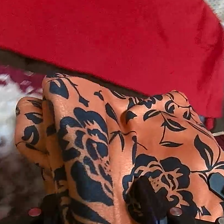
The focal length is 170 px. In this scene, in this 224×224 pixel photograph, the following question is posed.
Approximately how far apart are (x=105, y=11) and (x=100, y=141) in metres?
0.346

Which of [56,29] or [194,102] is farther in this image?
[194,102]

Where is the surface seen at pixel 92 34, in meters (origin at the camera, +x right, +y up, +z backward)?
(-0.040, 0.168, -0.337)

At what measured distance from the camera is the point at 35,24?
28.6 centimetres

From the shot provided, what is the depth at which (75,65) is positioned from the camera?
33.8cm

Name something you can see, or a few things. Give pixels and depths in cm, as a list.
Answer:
- red cushion (76,16): 31.7 cm

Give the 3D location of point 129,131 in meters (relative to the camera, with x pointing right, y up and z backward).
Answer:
(0.014, -0.016, -0.133)

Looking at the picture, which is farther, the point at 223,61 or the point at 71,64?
the point at 223,61

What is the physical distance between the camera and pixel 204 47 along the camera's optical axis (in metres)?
0.458

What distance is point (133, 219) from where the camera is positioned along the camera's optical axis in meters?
0.082

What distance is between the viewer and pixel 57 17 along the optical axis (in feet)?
0.986

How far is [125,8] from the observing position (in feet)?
1.154

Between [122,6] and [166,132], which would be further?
[122,6]

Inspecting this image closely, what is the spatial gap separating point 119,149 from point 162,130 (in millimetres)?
56

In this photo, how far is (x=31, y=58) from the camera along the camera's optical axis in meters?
0.306

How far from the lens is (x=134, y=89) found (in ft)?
1.307

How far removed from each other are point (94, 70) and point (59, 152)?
289 millimetres

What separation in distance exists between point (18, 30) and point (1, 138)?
0.758 feet
